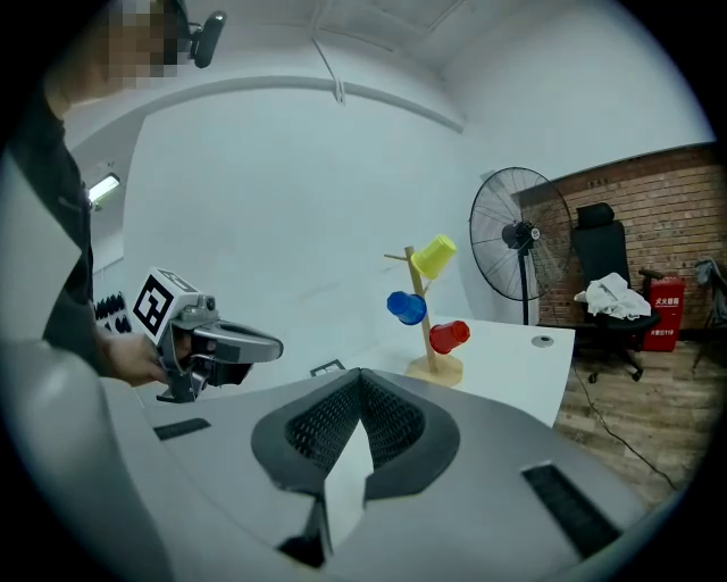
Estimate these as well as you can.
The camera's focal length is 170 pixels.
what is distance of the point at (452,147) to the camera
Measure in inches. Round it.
About 43 inches from the camera.
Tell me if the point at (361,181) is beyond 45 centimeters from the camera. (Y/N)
Y
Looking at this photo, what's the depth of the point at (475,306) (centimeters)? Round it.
Depth: 103 centimeters.
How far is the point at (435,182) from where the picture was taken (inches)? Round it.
37 inches or so.
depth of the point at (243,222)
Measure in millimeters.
498 millimeters or so.
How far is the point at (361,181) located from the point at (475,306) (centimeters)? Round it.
roughly 102 centimeters
